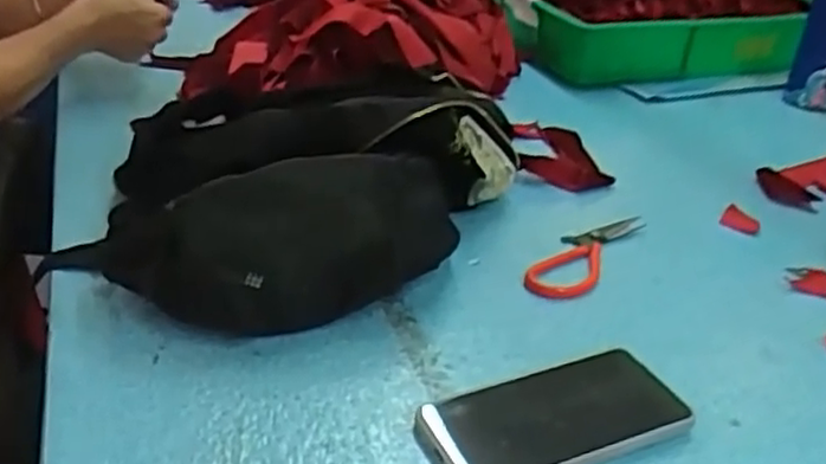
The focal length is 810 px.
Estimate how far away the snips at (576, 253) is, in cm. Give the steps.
Opposite edges: (539, 297), (633, 217)
Physical span ≈ 10.6 cm
Apparent span = sqrt((633 - 539)^2 + (297 - 217)^2) = 123 px
Distance from the camera = focal length * physical span / apparent span = 810 * 10.6 / 123 = 69.8 cm
